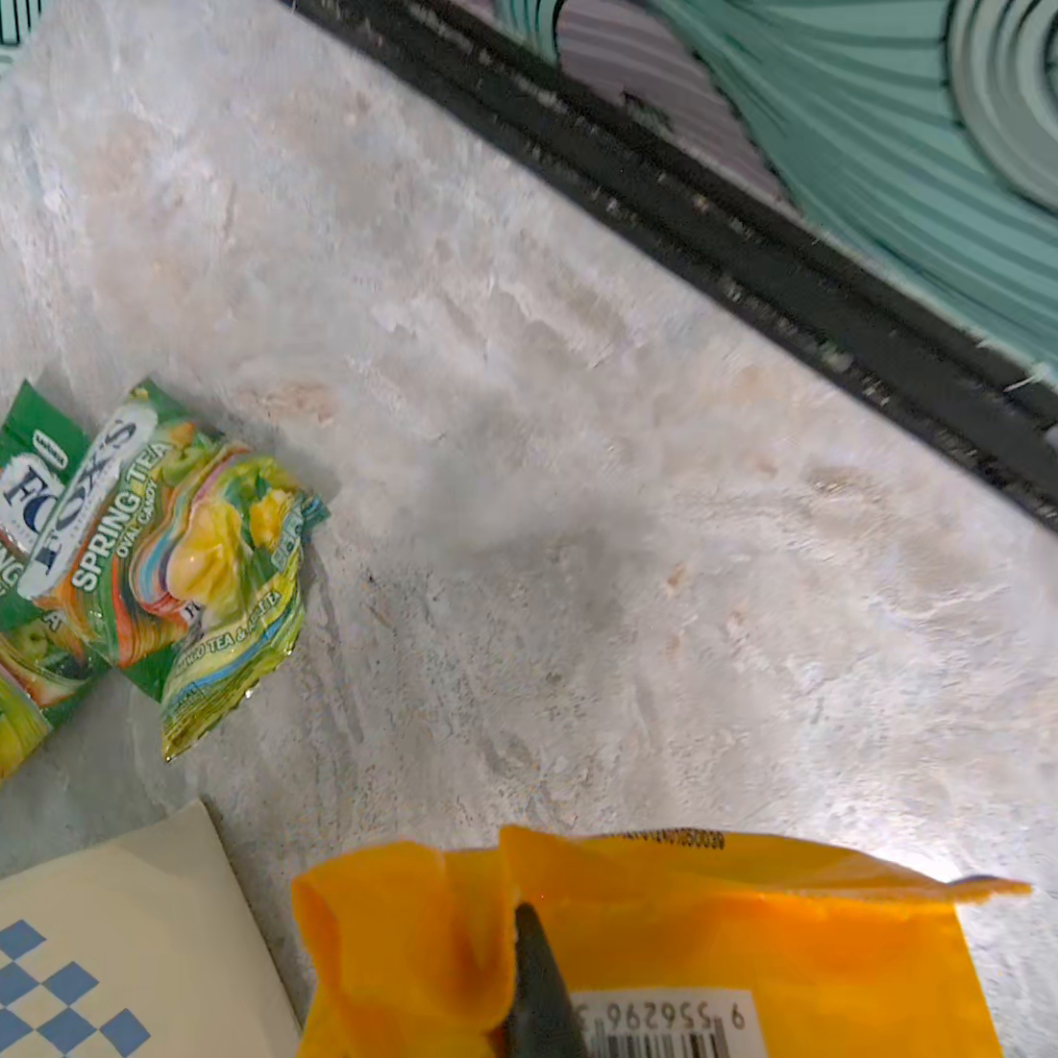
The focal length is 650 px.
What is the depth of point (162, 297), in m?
0.356
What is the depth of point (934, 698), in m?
0.242
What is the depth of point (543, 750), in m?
0.277
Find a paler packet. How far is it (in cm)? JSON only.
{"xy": [167, 554], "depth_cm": 28.3}
